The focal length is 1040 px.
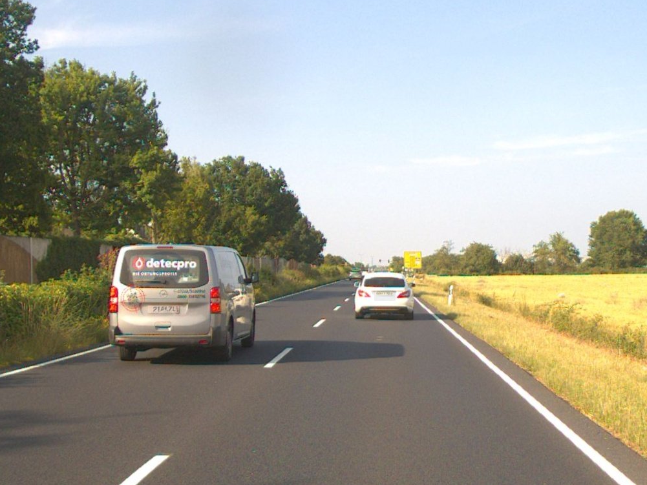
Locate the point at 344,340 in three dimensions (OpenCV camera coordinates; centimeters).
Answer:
(47, 208, 2319)

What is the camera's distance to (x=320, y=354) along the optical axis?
63.5 feet

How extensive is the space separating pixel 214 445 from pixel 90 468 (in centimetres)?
128

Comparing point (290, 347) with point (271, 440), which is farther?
point (290, 347)

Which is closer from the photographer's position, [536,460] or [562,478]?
[562,478]

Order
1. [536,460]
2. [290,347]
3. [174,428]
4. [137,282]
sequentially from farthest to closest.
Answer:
1. [290,347]
2. [137,282]
3. [174,428]
4. [536,460]

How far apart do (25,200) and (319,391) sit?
170 ft

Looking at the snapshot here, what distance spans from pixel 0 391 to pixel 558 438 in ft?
24.2

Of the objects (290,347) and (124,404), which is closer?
(124,404)

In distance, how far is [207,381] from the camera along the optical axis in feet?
48.3

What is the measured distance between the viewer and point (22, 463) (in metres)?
8.43

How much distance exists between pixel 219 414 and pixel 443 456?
11.0ft

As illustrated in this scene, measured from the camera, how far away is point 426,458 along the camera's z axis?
867 centimetres

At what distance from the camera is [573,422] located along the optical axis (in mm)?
10573

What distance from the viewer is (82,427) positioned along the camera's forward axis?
10.4 m

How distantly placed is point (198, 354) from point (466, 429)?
717 centimetres

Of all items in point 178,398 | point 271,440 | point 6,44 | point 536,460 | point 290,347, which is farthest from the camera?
point 6,44

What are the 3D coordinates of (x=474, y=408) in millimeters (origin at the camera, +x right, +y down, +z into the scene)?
(1717, 1800, 11727)

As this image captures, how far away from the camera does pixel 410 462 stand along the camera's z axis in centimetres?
843

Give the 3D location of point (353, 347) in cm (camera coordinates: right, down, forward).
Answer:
(62, 202, 2115)

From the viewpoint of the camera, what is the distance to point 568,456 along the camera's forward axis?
8586mm

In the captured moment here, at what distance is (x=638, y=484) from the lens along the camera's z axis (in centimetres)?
747

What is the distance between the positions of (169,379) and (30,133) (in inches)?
1848
